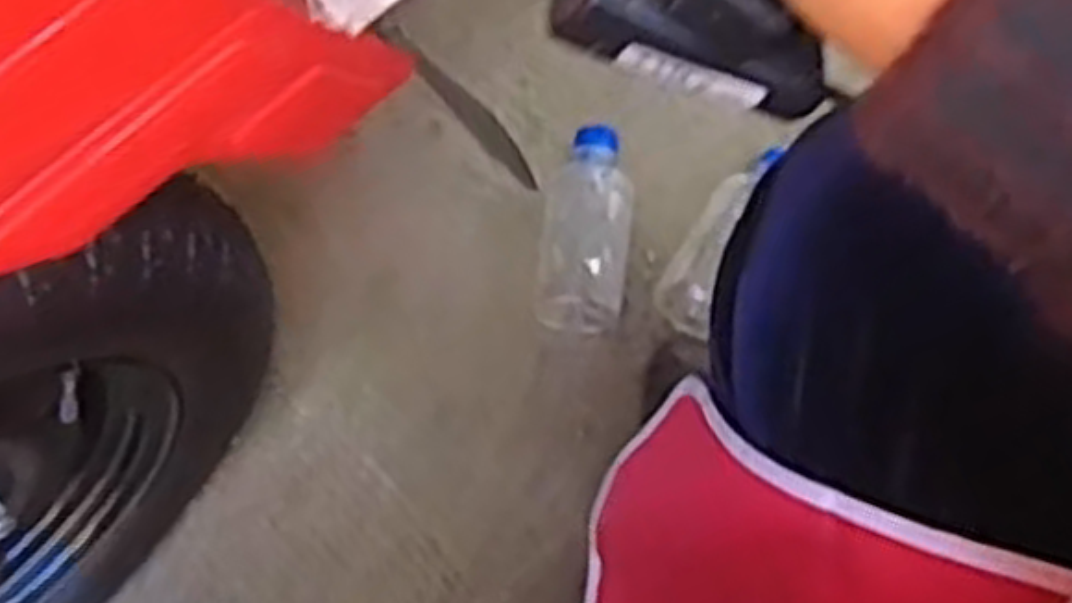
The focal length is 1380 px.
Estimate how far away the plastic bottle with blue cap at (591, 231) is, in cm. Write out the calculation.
Edge pixels: (596, 123), (577, 339)
Physical size ≈ 15.5 cm
Size in pixels = √((596 − 577)² + (339 − 123)²) = 217 px
Distance = focal length × physical size / size in pixels = 1380 × 15.5 / 217 = 98.6 cm
